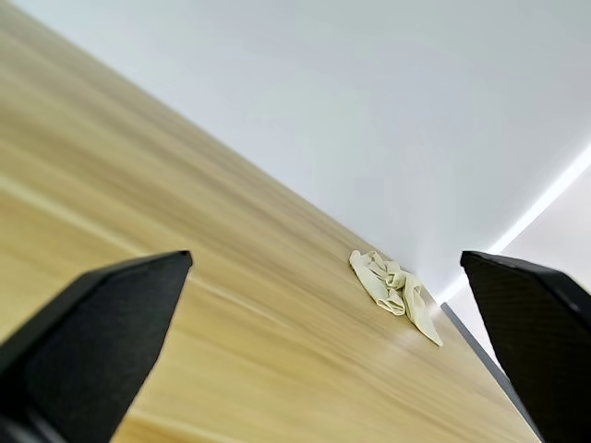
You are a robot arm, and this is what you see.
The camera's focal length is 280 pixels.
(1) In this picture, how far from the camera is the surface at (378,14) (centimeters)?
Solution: About 53.1 centimeters
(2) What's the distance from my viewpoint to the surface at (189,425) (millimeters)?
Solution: About 176 millimeters
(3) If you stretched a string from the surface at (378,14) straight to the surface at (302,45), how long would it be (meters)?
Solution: About 0.153 meters
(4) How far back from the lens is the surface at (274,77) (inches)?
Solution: About 22.1 inches
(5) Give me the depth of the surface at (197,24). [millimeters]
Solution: About 510 millimeters
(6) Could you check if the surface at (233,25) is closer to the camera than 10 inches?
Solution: Nope
